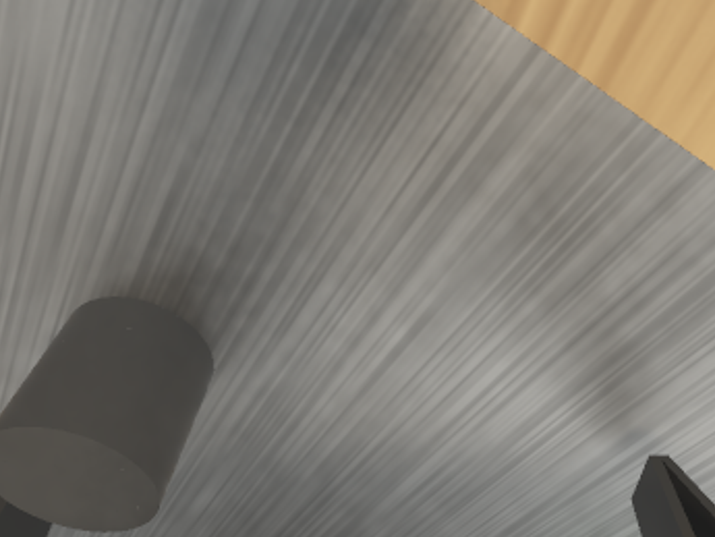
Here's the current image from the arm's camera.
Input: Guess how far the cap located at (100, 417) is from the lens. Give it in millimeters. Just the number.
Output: 89
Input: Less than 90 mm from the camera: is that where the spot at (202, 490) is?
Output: No
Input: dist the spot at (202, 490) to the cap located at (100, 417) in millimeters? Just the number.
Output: 59
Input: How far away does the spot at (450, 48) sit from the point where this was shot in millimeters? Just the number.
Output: 77
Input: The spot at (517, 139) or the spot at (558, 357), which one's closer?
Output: spot at (517, 139)
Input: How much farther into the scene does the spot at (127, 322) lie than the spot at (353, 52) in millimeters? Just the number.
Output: 24
